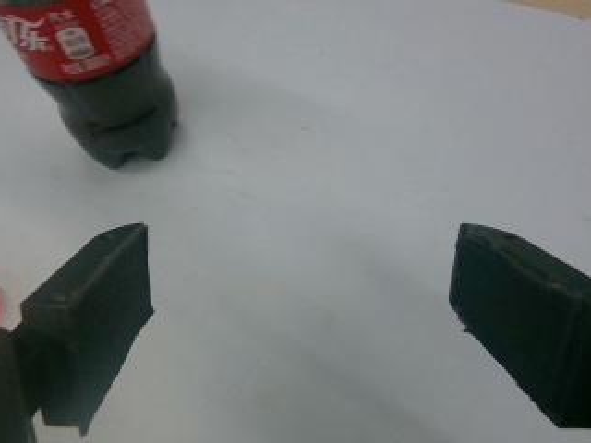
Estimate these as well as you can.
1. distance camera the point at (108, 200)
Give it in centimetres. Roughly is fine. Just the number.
21
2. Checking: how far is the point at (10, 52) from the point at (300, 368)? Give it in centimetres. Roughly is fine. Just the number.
30
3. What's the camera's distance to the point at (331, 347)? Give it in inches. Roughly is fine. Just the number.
7
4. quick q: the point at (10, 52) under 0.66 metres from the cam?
yes
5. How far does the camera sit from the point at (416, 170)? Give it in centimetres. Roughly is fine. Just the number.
21
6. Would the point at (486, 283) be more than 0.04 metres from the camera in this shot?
yes
